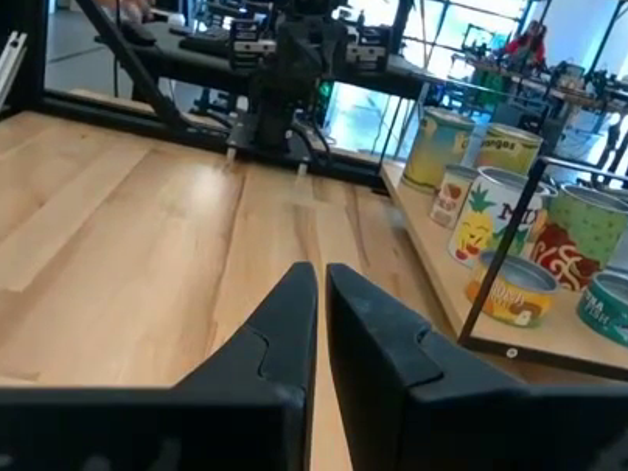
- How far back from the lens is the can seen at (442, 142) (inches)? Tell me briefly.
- The can seen at (442, 142) appears at a camera distance of 24.4in.
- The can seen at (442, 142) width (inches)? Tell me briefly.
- The can seen at (442, 142) is roughly 2.4in across.
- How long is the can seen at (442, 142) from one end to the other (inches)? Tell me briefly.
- The length of the can seen at (442, 142) is about 4.0in.
